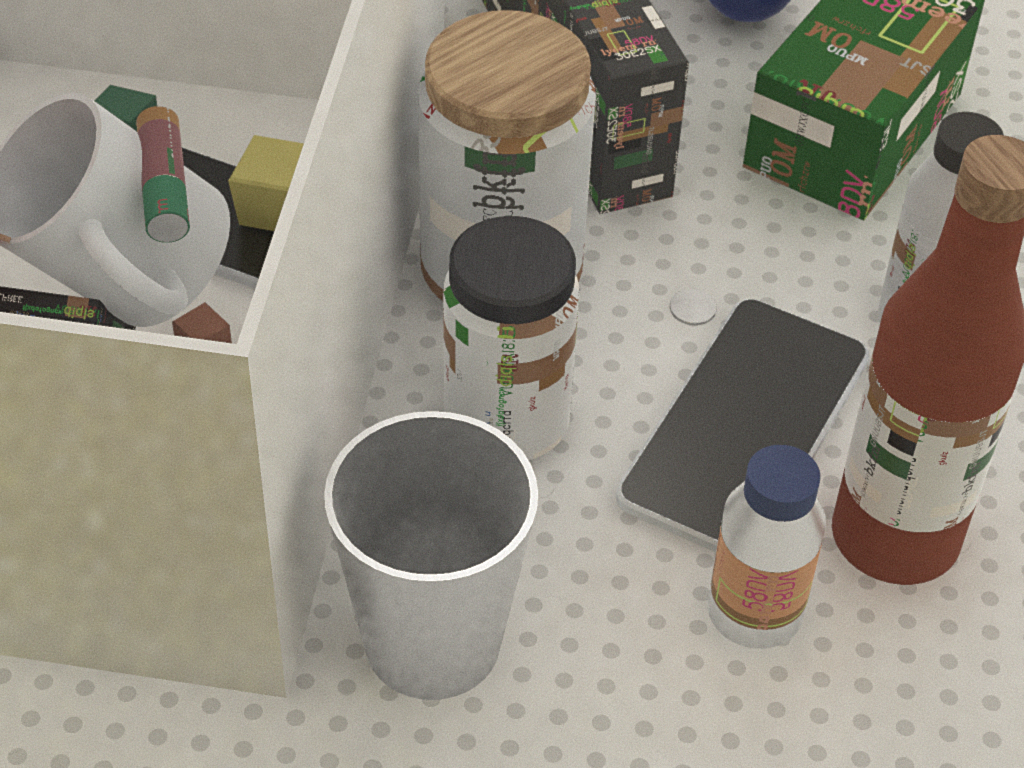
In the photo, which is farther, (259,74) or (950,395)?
(259,74)

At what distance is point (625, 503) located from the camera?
2.992 ft

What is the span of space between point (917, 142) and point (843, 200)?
0.06 meters

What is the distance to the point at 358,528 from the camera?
0.83 meters

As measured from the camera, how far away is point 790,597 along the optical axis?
0.84m

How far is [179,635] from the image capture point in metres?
0.82

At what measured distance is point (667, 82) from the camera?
3.245 feet

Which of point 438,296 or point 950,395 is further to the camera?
point 438,296

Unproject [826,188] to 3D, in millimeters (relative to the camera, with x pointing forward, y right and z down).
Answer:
(1046, 166, -103)

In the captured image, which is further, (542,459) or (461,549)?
(542,459)

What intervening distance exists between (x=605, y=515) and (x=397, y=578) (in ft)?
0.58

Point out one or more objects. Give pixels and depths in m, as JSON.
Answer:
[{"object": "bottle", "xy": [939, 382], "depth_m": 0.791}]

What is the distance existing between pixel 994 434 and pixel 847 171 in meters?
0.24

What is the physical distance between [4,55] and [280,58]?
160 millimetres

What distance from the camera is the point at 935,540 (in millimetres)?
871

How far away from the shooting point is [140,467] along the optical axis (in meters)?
0.74

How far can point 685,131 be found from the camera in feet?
3.57

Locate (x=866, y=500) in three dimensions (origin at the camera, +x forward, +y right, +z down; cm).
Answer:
(86.6, 15.5, 5.1)
